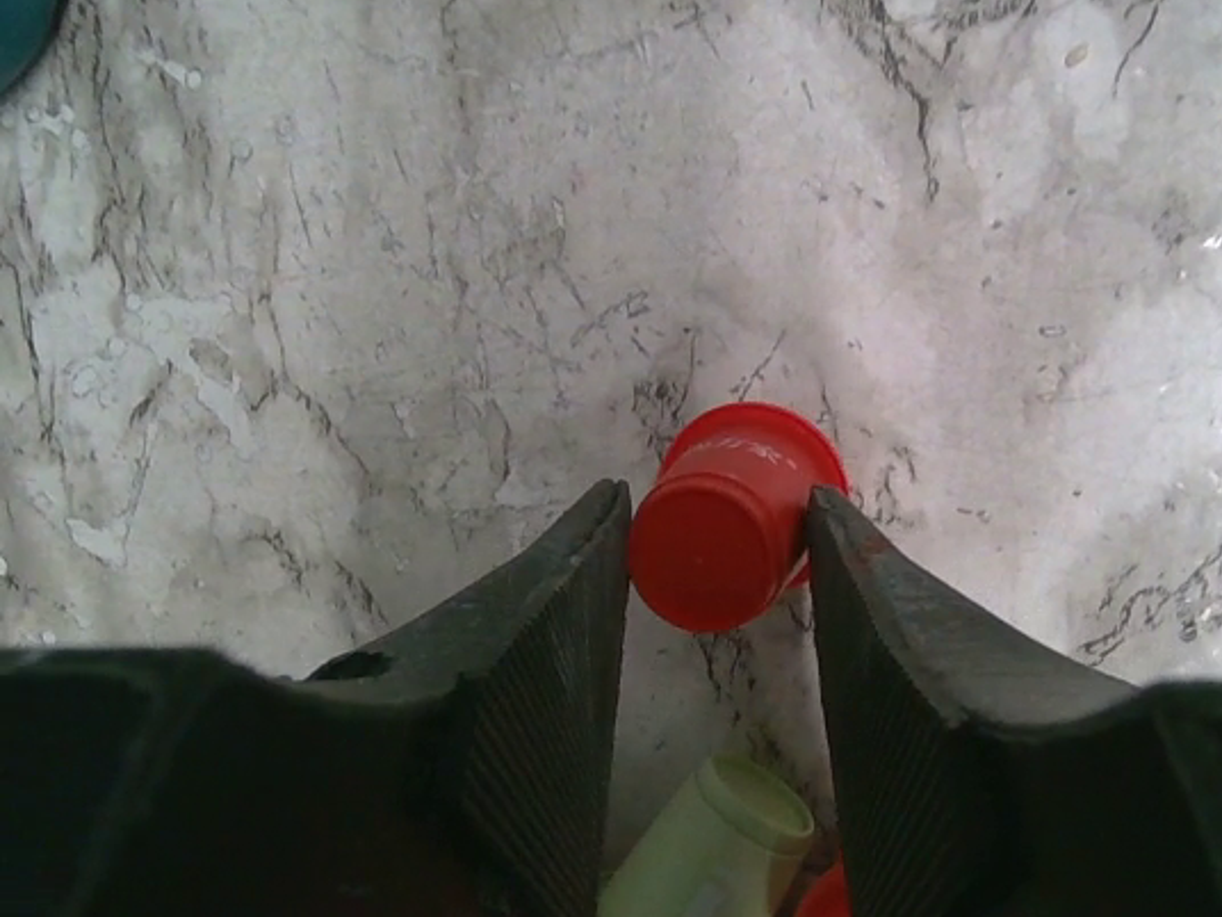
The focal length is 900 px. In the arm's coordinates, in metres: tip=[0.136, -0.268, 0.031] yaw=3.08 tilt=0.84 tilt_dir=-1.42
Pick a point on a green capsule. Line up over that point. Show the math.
Green capsule: pixel (712, 845)
Spot straight below the gripper: (691, 502)
Error right in the image ≈ 0.003 m
Error up in the image ≈ -0.061 m
Image right, in the arm's axes = (cos(yaw), sin(yaw)) = (cos(3.08), sin(3.08)) = (-0.998, 0.062)
Image up, in the arm's axes = (-sin(yaw), cos(yaw)) = (-0.062, -0.998)
Move = error right × image right + error up × image up = 0.003 × (-0.998, 0.062) + (-0.061) × (-0.062, -0.998) = (0.001, 0.061) m
Goal = tip + move = (0.136, -0.268) + (0.001, 0.061) = (0.137, -0.207) m
Distance to move = √(0.001² + 0.061²) = 0.061 m
Lined up before moving (within 0.02 m)? 0.061 ≥ 0.02, so no
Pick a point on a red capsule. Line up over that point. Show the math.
Red capsule: pixel (735, 498)
Spot straight below the gripper: (691, 502)
Error right in the image ≈ 0.011 m
Error up in the image ≈ 0.003 m
Image right, in the arm's axes = (cos(yaw), sin(yaw)) = (cos(3.08), sin(3.08)) = (-0.998, 0.062)
Image up, in the arm's axes = (-sin(yaw), cos(yaw)) = (-0.062, -0.998)
Move = error right × image right + error up × image up = 0.011 × (-0.998, 0.062) + 0.003 × (-0.062, -0.998) = (-0.011, -0.002) m
Goal = tip + move = (0.136, -0.268) + (-0.011, -0.002) = (0.125, -0.270) m
Distance to move = √((-0.011)² + (-0.002)²) = 0.011 m
Lined up before moving (within 0.02 m)? 0.011 < 0.02, so yes
